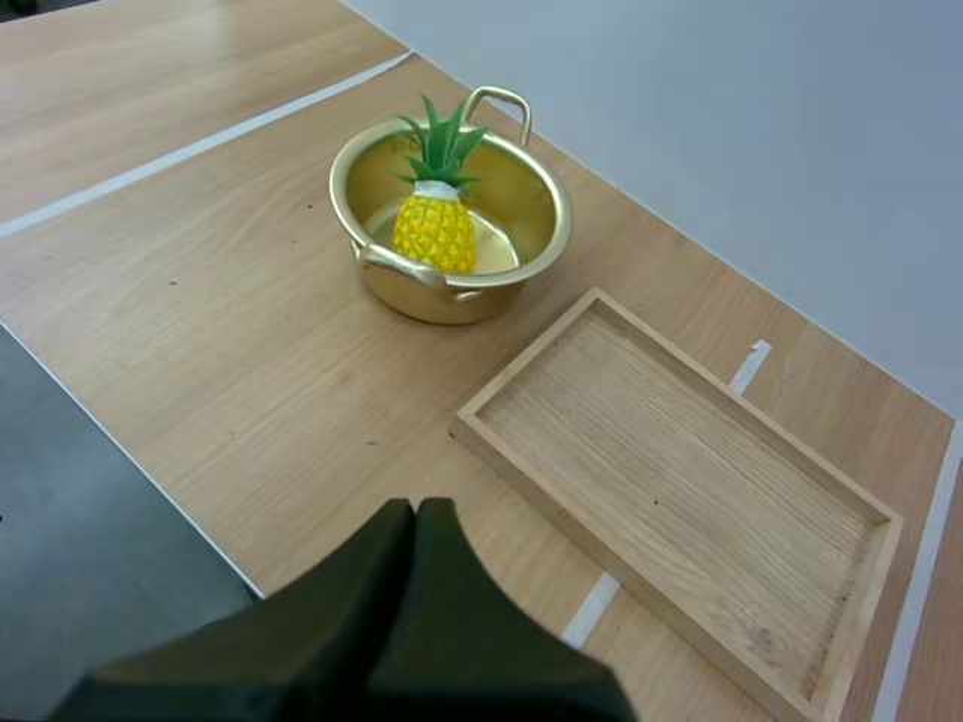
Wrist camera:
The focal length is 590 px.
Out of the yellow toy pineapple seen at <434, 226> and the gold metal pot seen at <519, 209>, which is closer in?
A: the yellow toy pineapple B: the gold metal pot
A
